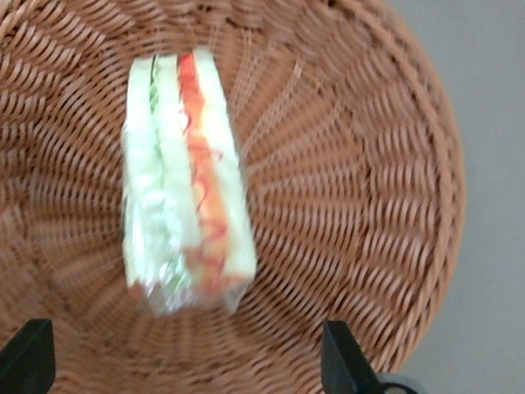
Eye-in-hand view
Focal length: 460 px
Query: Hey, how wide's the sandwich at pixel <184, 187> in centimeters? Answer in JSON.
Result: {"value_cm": 5.3}
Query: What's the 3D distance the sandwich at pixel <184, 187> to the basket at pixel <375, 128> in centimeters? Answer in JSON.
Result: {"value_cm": 13.8}
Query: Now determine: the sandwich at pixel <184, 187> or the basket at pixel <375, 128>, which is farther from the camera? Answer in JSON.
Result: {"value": "basket"}
